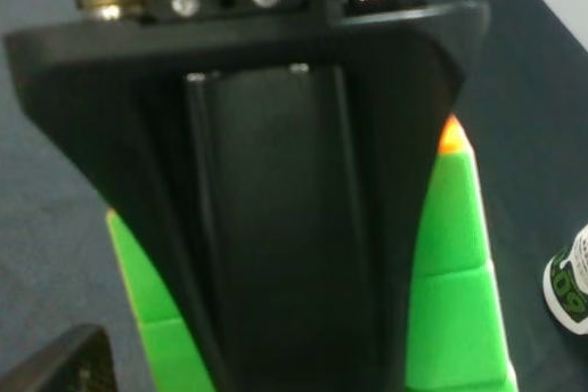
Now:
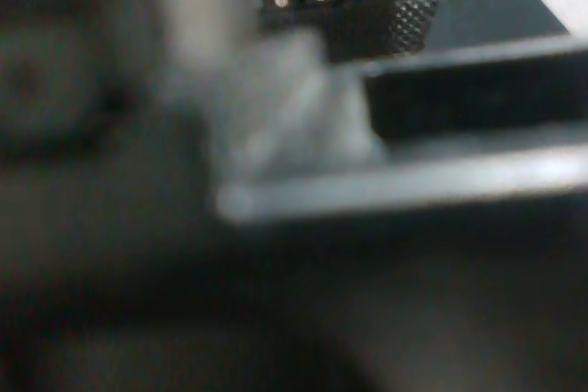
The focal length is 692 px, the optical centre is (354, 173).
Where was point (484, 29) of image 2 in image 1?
[487, 23]
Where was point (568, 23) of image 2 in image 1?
[565, 18]
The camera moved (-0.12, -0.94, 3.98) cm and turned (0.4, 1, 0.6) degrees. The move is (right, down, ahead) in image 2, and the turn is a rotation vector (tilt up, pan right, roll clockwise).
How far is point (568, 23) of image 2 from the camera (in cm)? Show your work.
In image 1: (565, 18)
Lens distortion: small
Corrected for the turn = (565, 18) rotated by (-0.4, -1, -0.6) degrees = (550, 22)
Shift in x = 550 - 568 = -18 px
Pixels from centre = 550 - 354 = 196 px
Depth = (focal length * move right - pixels from centre * move ahead) / shift = (692 * (-0.12) - 196 * 3.98) / (-18) = (-83.04 - 780.08) / (-18) = -863.12 / (-18) = 48.0 cm
